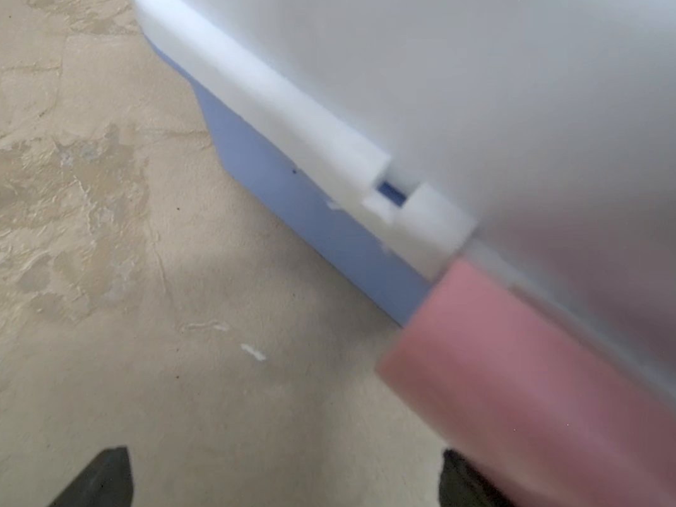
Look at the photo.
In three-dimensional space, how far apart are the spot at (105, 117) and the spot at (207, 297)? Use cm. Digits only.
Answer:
9.5
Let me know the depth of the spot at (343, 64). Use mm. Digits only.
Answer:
75
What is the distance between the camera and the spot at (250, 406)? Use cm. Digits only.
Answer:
14.2
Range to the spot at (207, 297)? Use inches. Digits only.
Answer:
6.1
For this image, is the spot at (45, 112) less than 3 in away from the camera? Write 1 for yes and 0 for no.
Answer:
0
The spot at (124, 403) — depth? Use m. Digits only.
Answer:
0.139
